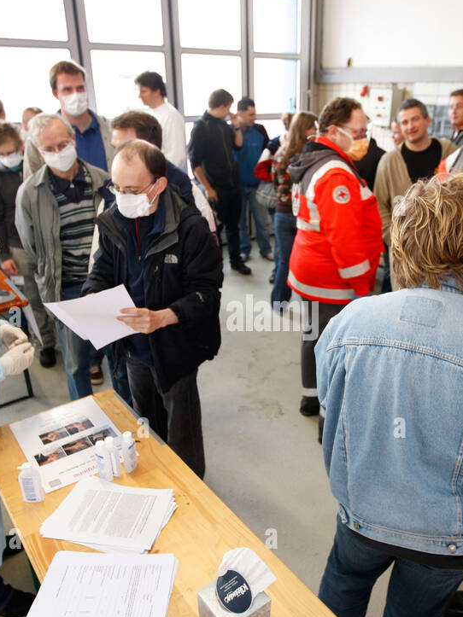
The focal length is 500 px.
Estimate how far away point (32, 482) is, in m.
1.48
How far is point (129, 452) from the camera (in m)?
1.61
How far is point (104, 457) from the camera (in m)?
1.57
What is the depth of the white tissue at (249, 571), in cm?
117.2
